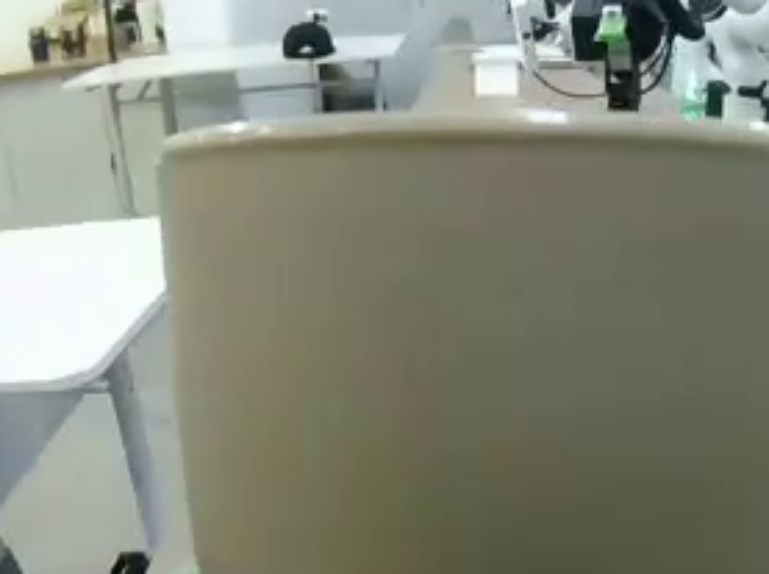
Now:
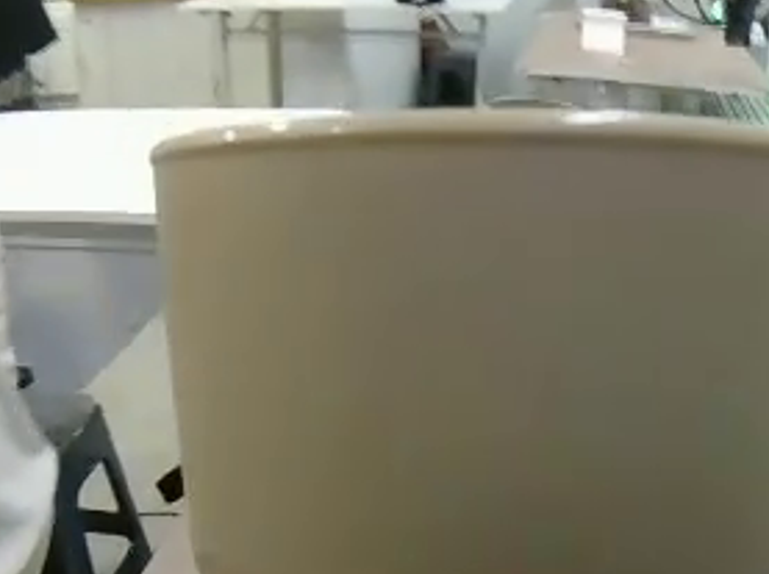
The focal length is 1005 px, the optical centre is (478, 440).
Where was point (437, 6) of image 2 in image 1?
[328, 57]
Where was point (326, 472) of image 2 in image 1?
moved
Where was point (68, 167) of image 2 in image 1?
out of view
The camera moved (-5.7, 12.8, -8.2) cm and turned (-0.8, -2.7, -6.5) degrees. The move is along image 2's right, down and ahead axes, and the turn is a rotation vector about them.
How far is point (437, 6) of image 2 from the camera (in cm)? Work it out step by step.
Same point in image 1: (328, 57)
Lens distortion: too large to triangulate
Depth by eye ≈ 305.0 cm
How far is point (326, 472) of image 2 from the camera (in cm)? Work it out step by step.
Same point in image 1: it moved, so can't triangulate
Depth by eye ≈ 7.0 cm
